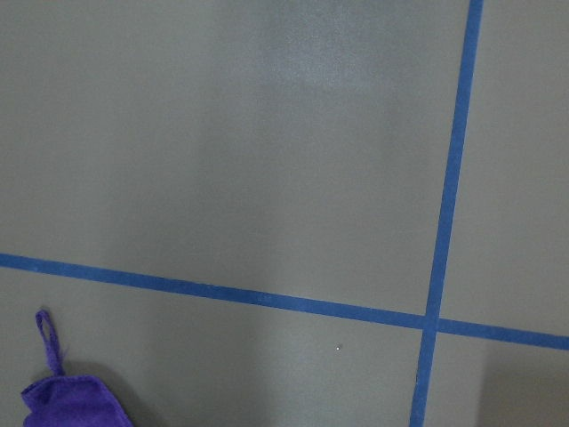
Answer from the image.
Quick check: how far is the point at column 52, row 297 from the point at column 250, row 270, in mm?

approx. 146 mm

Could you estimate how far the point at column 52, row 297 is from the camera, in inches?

approx. 11.8 in

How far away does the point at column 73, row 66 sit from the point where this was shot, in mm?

approx. 303 mm

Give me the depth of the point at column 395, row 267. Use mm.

approx. 298 mm

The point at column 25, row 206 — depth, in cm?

approx. 30.1 cm

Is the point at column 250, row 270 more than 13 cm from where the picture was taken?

yes

